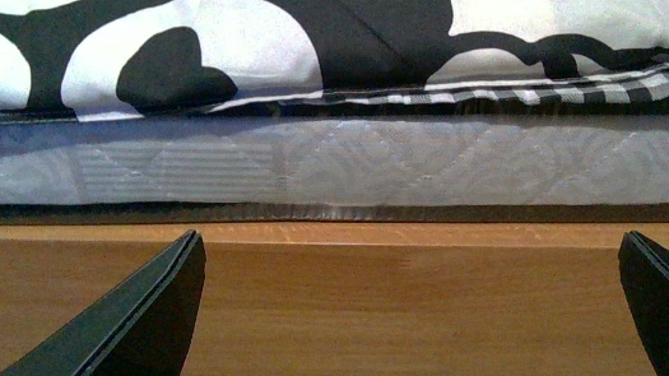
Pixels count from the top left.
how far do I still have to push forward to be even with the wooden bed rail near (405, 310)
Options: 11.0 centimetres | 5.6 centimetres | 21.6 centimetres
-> 11.0 centimetres
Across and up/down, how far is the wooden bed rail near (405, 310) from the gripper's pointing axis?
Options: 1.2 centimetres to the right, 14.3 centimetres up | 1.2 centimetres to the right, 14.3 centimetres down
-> 1.2 centimetres to the right, 14.3 centimetres down
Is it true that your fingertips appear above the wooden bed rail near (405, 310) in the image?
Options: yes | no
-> yes
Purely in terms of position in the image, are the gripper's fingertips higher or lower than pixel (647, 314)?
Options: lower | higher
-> higher
